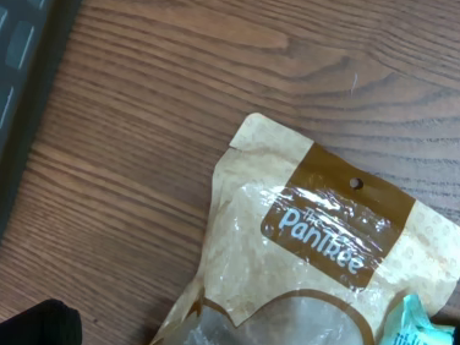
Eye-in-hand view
### Reading the photo left to right like a line of English text, do you come to the tan Panitee pouch near (326, 244) after or before the photo's centre?
after

### Would the NumPy slice img[:, :img.shape[1] // 2] include the tan Panitee pouch near (326, 244)?
no

